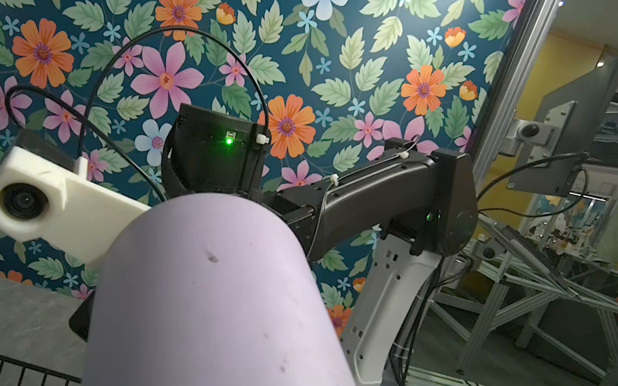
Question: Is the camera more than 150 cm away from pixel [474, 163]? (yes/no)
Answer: No.

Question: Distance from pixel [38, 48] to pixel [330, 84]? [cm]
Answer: 58.4 cm.

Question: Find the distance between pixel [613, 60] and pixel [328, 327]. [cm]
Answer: 80.3 cm.

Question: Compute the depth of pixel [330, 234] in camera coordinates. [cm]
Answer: 34.1 cm.

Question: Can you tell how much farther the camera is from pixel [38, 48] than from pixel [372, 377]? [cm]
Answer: 13.2 cm.

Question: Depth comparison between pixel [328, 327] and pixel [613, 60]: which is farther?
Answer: Pixel [613, 60].

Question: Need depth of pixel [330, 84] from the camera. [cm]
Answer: 76.0 cm.

